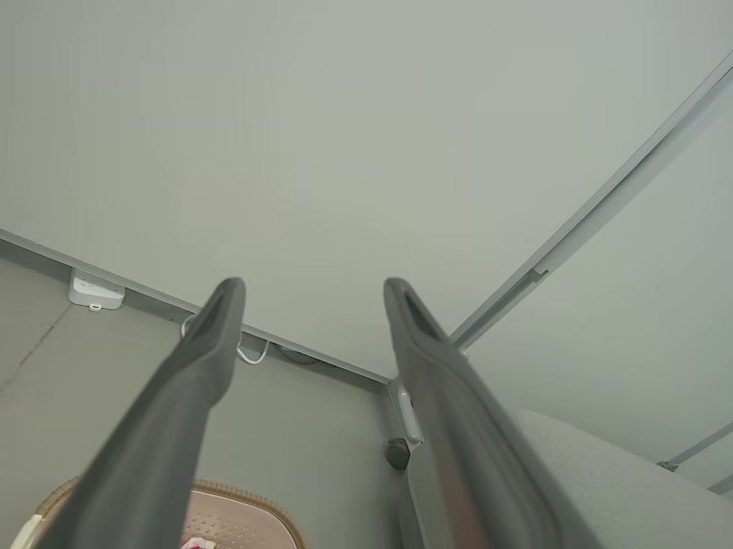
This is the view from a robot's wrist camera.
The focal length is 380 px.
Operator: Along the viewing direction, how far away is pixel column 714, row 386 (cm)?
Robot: 123.7 centimetres
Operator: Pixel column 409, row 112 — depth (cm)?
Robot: 60.3 centimetres
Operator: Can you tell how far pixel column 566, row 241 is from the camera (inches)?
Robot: 32.2 inches
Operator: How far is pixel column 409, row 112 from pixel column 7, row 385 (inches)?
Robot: 29.3 inches
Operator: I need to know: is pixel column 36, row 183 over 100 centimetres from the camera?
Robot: no
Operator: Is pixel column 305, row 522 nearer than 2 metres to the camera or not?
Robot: yes
